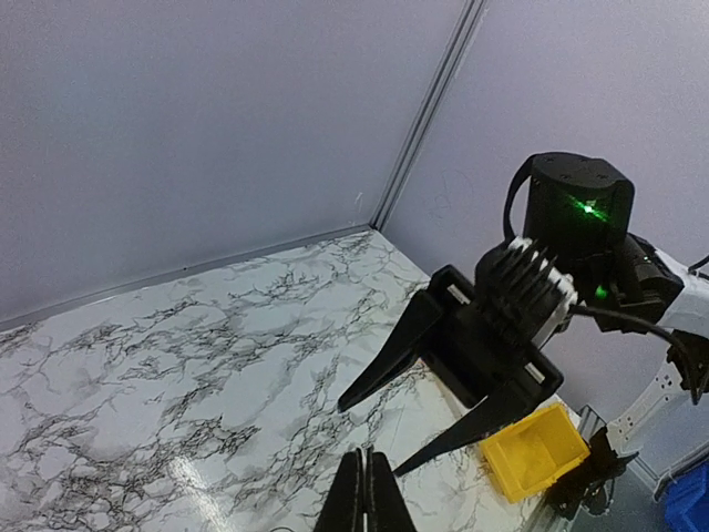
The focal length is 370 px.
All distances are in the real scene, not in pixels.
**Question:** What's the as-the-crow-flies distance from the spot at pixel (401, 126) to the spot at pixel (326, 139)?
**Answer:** About 8.8 inches.

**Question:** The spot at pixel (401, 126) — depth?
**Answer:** Roughly 32.9 inches.

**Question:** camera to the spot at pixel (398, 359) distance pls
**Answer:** Somewhere near 7.9 inches.

